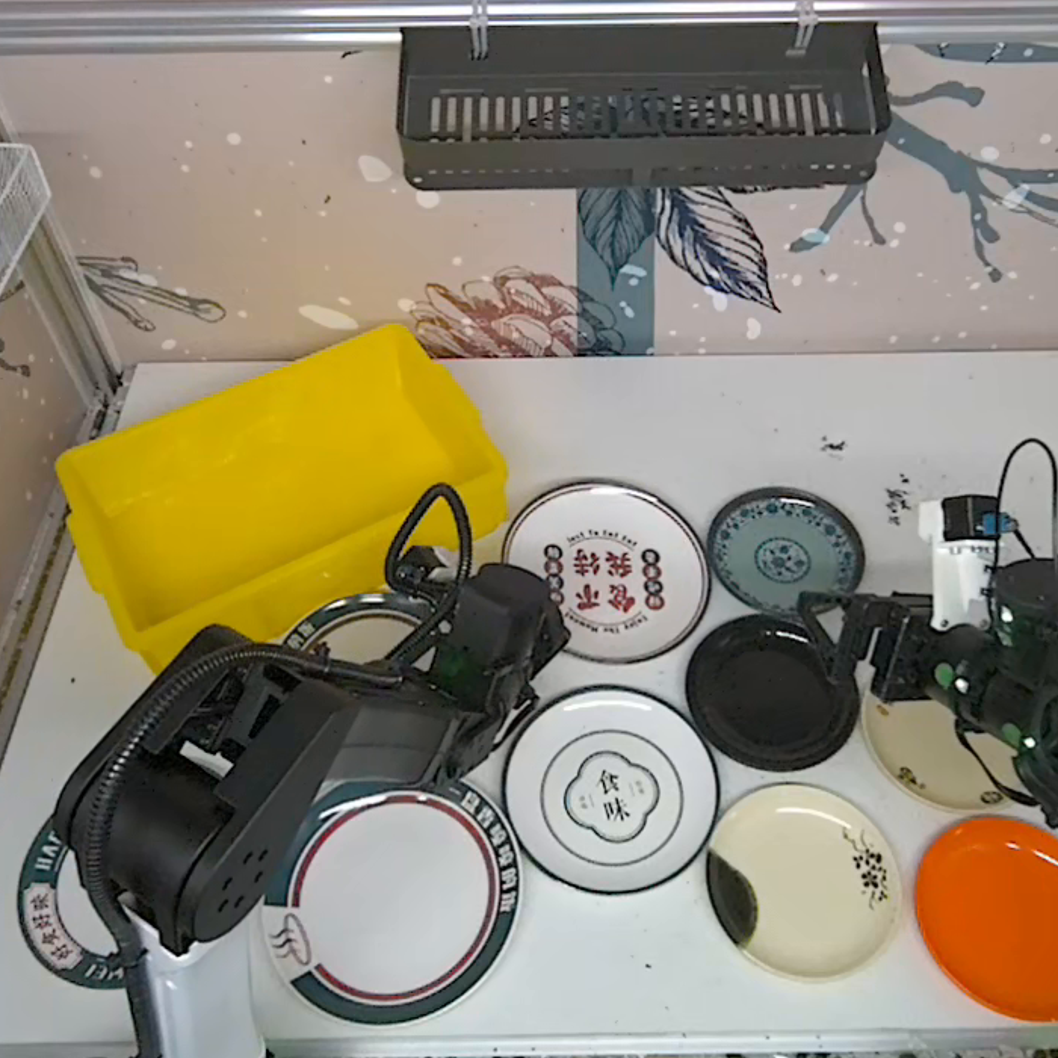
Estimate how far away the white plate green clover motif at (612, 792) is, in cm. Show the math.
Endpoints: (502, 792), (721, 792)
Physical size ≈ 18.1 cm
Size in pixels = 721 - 502 = 219 px
Focal length ≈ 1100 px
Depth = focal length * physical size / size in pixels = 1100 * 18.1 / 219 = 90.9 cm
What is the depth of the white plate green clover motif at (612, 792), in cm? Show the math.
Endpoints: (612, 686), (612, 898)
Physical size ≈ 17.2 cm
Size in pixels = 898 - 686 = 212 px
Depth = focal length * physical size / size in pixels = 1100 * 17.2 / 212 = 89.2 cm
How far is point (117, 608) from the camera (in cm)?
93.8
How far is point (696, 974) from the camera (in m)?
0.824
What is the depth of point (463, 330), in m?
1.266
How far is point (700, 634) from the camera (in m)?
1.012
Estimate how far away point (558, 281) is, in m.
1.225
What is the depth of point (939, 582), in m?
0.753
